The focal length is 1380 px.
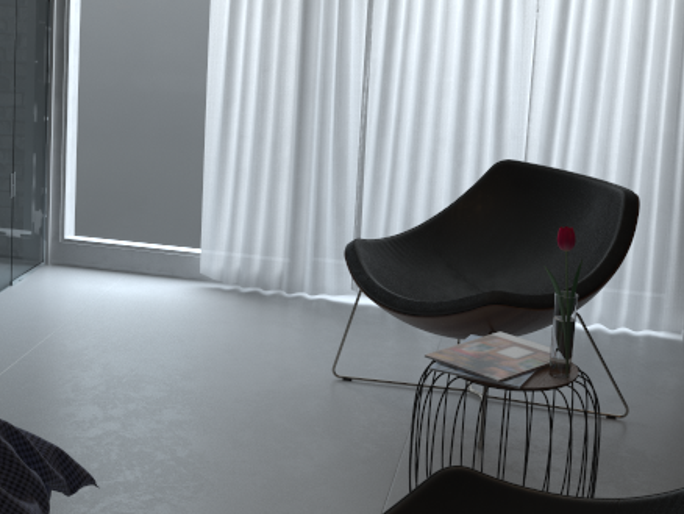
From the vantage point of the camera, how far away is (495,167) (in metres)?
4.63

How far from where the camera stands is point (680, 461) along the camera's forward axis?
13.2 ft

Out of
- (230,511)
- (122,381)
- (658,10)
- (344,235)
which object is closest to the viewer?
(230,511)

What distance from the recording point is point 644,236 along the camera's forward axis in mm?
5074

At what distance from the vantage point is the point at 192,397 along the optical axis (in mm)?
4247

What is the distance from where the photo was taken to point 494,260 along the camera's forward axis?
4.55 m

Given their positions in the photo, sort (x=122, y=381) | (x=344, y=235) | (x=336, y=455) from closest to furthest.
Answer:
1. (x=336, y=455)
2. (x=122, y=381)
3. (x=344, y=235)

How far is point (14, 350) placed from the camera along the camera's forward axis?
4551 millimetres

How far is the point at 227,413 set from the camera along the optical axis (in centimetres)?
414

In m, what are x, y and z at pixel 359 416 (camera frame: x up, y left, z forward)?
(-0.47, -0.05, 4.19)

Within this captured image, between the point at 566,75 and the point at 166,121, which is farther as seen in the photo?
the point at 166,121

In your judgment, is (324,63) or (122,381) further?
(324,63)

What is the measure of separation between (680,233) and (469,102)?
90 centimetres

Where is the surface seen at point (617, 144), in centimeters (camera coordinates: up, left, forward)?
(41, -100, 506)

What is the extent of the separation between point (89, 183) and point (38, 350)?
45.4 inches

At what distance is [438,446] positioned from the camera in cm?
401

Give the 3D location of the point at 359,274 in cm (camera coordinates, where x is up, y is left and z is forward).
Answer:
(-5, -5, 425)

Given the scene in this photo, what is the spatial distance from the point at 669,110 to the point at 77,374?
2278 millimetres

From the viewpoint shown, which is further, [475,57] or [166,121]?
[166,121]

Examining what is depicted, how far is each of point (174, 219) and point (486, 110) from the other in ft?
4.41

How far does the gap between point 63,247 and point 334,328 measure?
1279 millimetres

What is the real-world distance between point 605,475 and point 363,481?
682 millimetres

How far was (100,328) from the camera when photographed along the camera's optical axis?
4.83 meters
